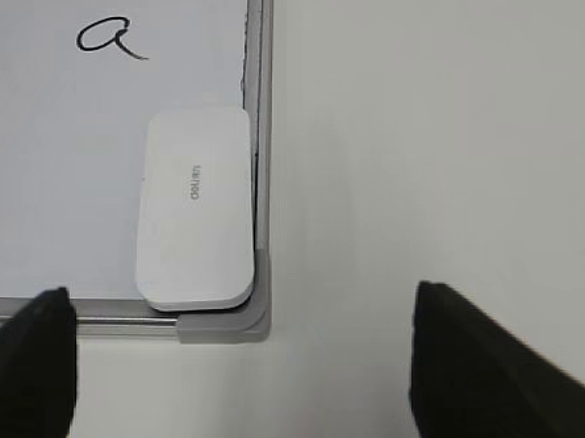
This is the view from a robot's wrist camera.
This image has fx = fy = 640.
Query: Tell me whether the eraser @ (x=195, y=209) is left or right of the end effector.
Result: Left
Query: Determine if the end effector, advanced 40 cm along its pointing direction, would still be short of the eraser @ (x=195, y=209). Write 1 for yes and 0 for no.
Result: 0
